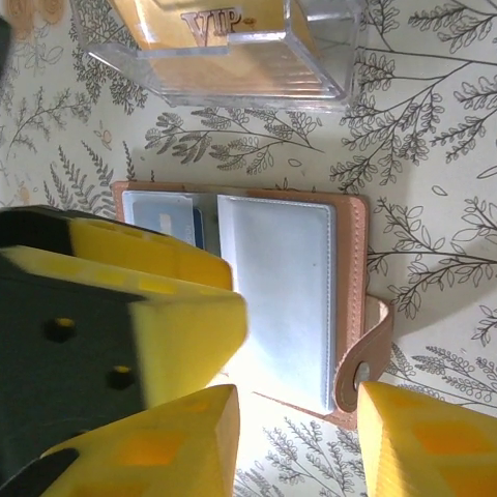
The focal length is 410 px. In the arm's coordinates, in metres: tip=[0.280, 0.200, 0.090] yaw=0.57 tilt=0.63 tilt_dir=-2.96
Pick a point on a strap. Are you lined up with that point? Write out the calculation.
Strap: pixel (366, 351)
Spot straight below the gripper: (410, 302)
Offset right in the picture ≈ -0.003 m
Offset up in the picture ≈ -0.007 m
Picture right, in the arm's axes = (cos(yaw), sin(yaw)) = (cos(0.57), sin(0.57)) = (0.842, 0.540)
Picture up, in the arm's axes = (-sin(yaw), cos(yaw)) = (-0.540, 0.842)
Move = offset right × picture right + offset up × picture up = -0.003 × (0.842, 0.540) + (-0.007) × (-0.540, 0.842) = (0.001, -0.008) m
New position = tip + move = (0.280, 0.200) + (0.001, -0.008) = (0.281, 0.192) m
Distance to move = √(0.001² + (-0.008)²) = 0.008 m
Lined up (within 0.02 m)? 0.008 < 0.02, so yes
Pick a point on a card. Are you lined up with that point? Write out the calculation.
Card: pixel (168, 220)
Spot straight below the gripper: (410, 302)
Offset right in the picture ≈ -0.122 m
Offset up in the picture ≈ 0.026 m
Picture right, in the arm's axes = (cos(yaw), sin(yaw)) = (cos(0.57), sin(0.57)) = (0.842, 0.540)
Picture up, in the arm's axes = (-sin(yaw), cos(yaw)) = (-0.540, 0.842)
Move = offset right × picture right + offset up × picture up = -0.122 × (0.842, 0.540) + 0.026 × (-0.540, 0.842) = (-0.117, -0.044) m
New position = tip + move = (0.280, 0.200) + (-0.117, -0.044) = (0.163, 0.156) m
Distance to move = √((-0.117)² + (-0.044)²) = 0.125 m
Lined up (within 0.02 m)? 0.125 ≥ 0.02, so no
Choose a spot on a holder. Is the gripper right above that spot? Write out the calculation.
Holder: pixel (275, 291)
Spot straight below the gripper: (410, 302)
Offset right in the picture ≈ -0.058 m
Offset up in the picture ≈ -0.002 m
Picture right, in the arm's axes = (cos(yaw), sin(yaw)) = (cos(0.57), sin(0.57)) = (0.842, 0.540)
Picture up, in the arm's axes = (-sin(yaw), cos(yaw)) = (-0.540, 0.842)
Move = offset right × picture right + offset up × picture up = -0.058 × (0.842, 0.540) + (-0.002) × (-0.540, 0.842) = (-0.048, -0.033) m
New position = tip + move = (0.280, 0.200) + (-0.048, -0.033) = (0.232, 0.167) m
Distance to move = √((-0.048)² + (-0.033)²) = 0.058 m
Lined up (within 0.02 m)? 0.058 ≥ 0.02, so no
